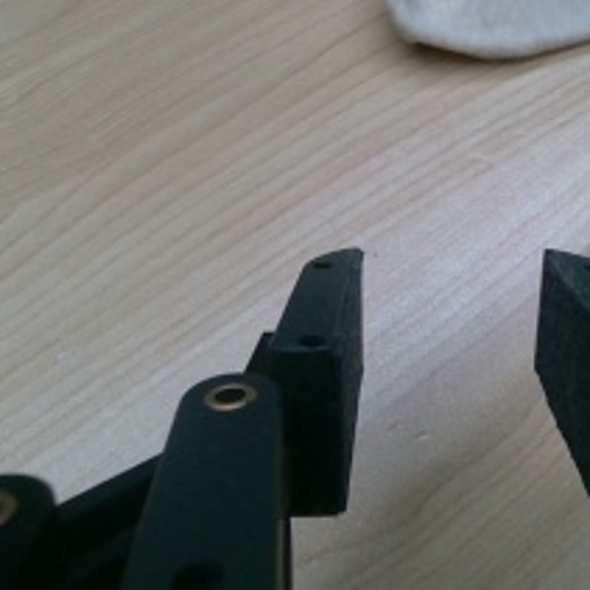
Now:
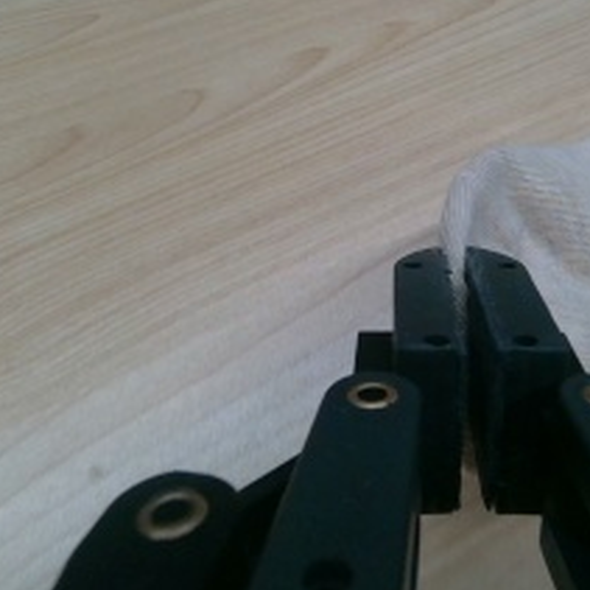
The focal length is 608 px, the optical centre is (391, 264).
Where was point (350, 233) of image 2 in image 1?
[321, 21]
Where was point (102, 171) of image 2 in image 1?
[114, 11]
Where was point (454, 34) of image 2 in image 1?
out of view
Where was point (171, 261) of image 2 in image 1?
[181, 59]
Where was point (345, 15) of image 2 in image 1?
out of view
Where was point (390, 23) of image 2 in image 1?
out of view
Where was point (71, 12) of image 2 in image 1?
out of view
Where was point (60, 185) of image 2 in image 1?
[83, 25]
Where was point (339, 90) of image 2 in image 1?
out of view
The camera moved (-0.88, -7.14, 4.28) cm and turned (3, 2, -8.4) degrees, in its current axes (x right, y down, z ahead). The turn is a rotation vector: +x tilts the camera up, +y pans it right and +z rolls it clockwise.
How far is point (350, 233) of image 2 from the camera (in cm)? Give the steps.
Same point in image 1: (321, 21)
Lens distortion: small
With the camera's turn undone = (321, 21) rotated by (-3, -2, 8.4) degrees = (335, 47)
Shift in y = 47 - 233 = -186 px
Pixels from centre = 47 - 264 = -217 px
Depth = (focal length * move down - pixels from centre * move ahead) / shift = (608 * (-7.14) - (-217) * 4.28) / (-186) = (-4341.12 - (-928.76)) / (-186) = -3412.36 / (-186) = 18.3 cm
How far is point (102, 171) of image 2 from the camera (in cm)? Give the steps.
Same point in image 1: (114, 11)
Lens distortion: small
With the camera's turn undone = (114, 11) rotated by (-3, -2, 8.4) degrees = (132, 5)
Shift in y = 5 - 171 = -166 px
Pixels from centre = 5 - 264 = -259 px
Depth = (focal length * move down - pixels from centre * move ahead) / shift = (608 * (-7.14) - (-259) * 4.28) / (-166) = (-4341.12 - (-1108.52)) / (-166) = -3232.6 / (-166) = 19.5 cm
